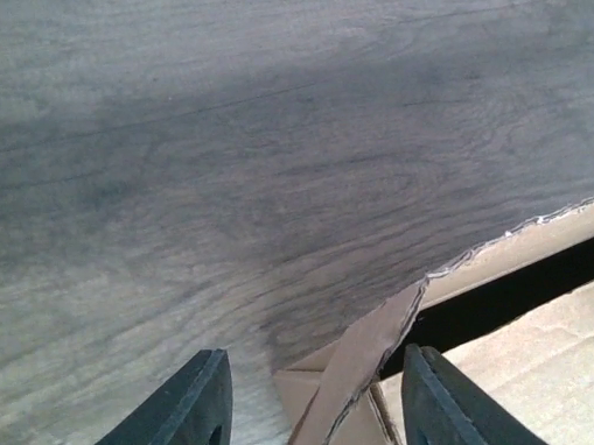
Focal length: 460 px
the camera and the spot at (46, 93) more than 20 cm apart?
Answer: Yes.
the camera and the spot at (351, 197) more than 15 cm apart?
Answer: Yes.
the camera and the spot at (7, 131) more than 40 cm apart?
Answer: No.
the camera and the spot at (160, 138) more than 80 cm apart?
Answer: No.
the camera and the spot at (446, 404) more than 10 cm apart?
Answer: No.
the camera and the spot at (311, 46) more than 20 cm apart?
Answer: Yes.
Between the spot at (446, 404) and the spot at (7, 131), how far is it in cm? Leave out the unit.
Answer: 35.8
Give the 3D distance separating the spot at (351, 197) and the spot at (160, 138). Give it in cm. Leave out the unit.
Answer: 15.3
